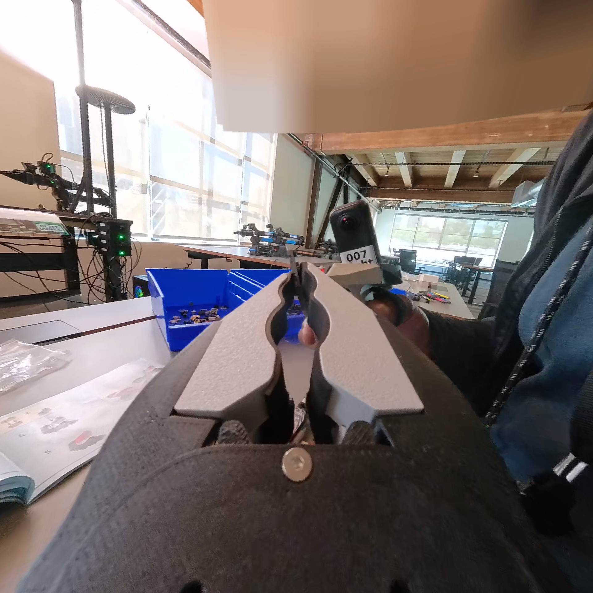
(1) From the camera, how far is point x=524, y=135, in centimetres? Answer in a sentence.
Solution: From where the picture was taken, point x=524, y=135 is about 367.5 centimetres away.
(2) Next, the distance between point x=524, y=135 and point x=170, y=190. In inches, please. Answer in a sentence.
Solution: Taking depth into account, point x=524, y=135 and point x=170, y=190 are 199.0 inches apart.
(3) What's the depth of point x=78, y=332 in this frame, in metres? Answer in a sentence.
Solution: Point x=78, y=332 has a depth from the camera of 0.478 metres.
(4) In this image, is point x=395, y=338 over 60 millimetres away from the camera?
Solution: Yes.
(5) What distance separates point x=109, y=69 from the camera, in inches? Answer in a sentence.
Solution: In this image, the depth of point x=109, y=69 is roughly 86.8 inches.
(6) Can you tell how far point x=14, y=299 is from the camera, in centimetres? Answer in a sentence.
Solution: Looking through the camera, point x=14, y=299 is about 161.5 centimetres away.
